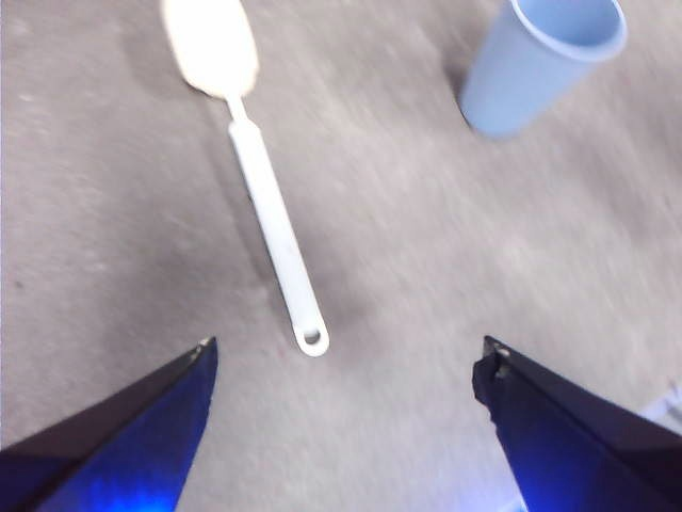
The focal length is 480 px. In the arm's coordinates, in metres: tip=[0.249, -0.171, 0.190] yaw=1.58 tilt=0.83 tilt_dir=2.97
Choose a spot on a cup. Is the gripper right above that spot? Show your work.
Cup: pixel (544, 45)
Where the gripper would land: (292, 442)
Gap right in the image ≈ 0.133 m
Gap up in the image ≈ 0.218 m
Image right, in the arm's axes = (cos(yaw), sin(yaw)) = (cos(1.58), sin(1.58)) = (-0.009, 1.000)
Image up, in the arm's axes = (-sin(yaw), cos(yaw)) = (-1.000, -0.009)
Move = gap right × image right + gap up × image up = 0.133 × (-0.009, 1.000) + 0.218 × (-1.000, -0.009) = (-0.219, 0.131) m
Goal = tip + move = (0.249, -0.171) + (-0.219, 0.131) = (0.030, -0.040) m
Distance to move = √((-0.219)² + 0.131²) = 0.255 m
Lined up (within 0.02 m)? 0.255 ≥ 0.02, so no
